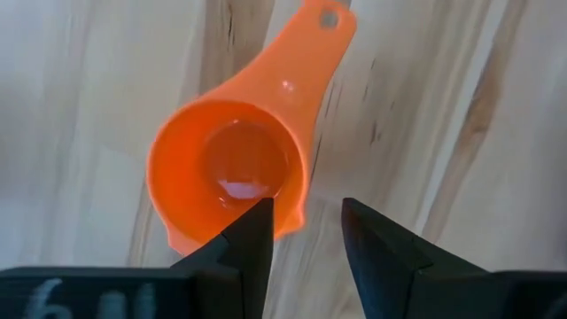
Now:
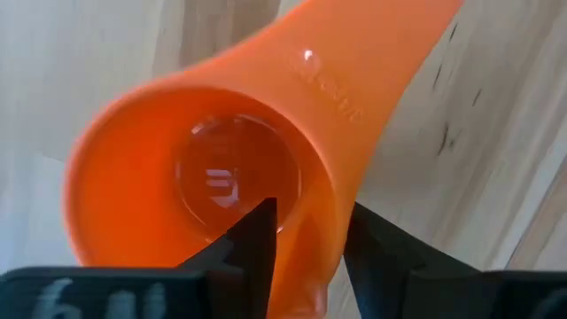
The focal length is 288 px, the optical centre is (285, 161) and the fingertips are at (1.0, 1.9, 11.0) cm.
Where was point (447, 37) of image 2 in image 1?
[369, 66]
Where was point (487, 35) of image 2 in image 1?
[394, 58]
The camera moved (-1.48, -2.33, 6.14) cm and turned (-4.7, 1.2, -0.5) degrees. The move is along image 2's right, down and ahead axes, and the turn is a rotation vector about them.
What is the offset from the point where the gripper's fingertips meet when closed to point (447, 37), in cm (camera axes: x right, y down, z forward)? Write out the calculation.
Same point in image 1: (369, 66)
Lens distortion: small
With the camera's turn undone = (369, 66) rotated by (4.7, -1.2, 0.5) degrees = (366, 40)
Disparity in x = 366 − 447 = -81 px
Pixels from centre = 366 − 285 = 81 px
Depth = (focal length × move right − pixels from centre × move ahead) / disparity = (288 × (-1.48) − 81 × 6.14) / (-81) = (-426.24 − 497.34) / (-81) = -923.58 / (-81) = 11.4 cm
Right of the camera = (x − centre x) × depth / focal length = (447 − 285) × 11.4 / 288 = 6.4 cm
Down from the camera = (y − centre y) × depth / focal length = (37 − 161) × 11.4 / 288 = -4.9 cm
Offset = (right, down, depth) − fingertips = (6.4, -4.9, 11.4) − (1.0, 1.9, 11.0) = (5.4, -6.8, 0.4) cm
Is that point where the fingertips would close? no
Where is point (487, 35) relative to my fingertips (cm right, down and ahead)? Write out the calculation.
Same point in image 1: (394, 58)
Lens distortion: small
With the camera's turn undone = (394, 58) rotated by (4.7, -1.2, 0.5) degrees = (392, 32)
Disparity in x = 392 − 487 = -95 px
Pixels from centre = 392 − 285 = 107 px
Depth = (focal length × move right − pixels from centre × move ahead) / disparity = (288 × (-1.48) − 107 × 6.14) / (-95) = (-426.24 − 656.98) / (-95) = -1083.22 / (-95) = 11.4 cm
Right of the camera ≈ 8.1 cm
Down from the camera ≈ -5.1 cm
Offset = (right, down, depth) − fingertips = (8.1, -5.1, 11.4) − (1.0, 1.9, 11.0) = (7.1, -7.0, 0.4) cm
Is that point where the fingertips would close? no
